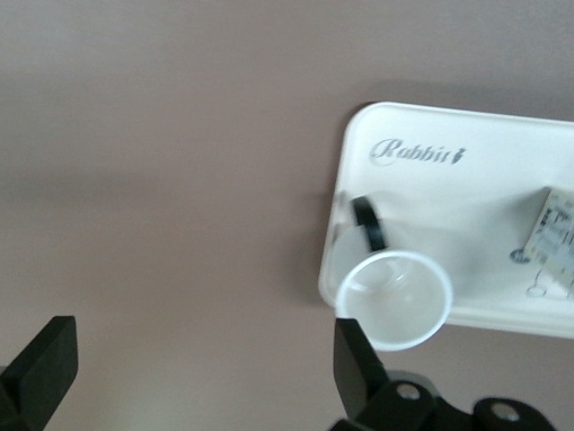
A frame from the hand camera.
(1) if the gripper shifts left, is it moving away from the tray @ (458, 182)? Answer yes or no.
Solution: yes
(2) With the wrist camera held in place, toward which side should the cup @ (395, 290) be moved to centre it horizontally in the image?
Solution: left
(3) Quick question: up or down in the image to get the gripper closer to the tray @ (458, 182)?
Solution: up
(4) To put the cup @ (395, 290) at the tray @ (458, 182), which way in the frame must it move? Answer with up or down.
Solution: up
